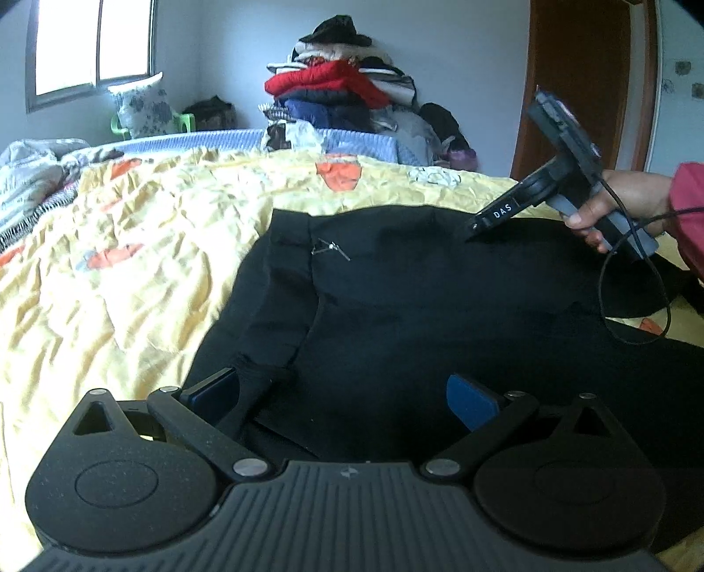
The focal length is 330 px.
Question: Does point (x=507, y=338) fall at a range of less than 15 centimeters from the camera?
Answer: no

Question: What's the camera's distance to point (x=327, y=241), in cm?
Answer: 30.6 centimeters

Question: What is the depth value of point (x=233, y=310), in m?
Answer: 0.228 meters

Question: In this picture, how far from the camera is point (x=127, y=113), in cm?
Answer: 144.0 centimeters

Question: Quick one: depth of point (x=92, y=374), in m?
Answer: 0.166 meters

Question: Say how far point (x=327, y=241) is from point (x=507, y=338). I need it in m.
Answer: 0.182 meters

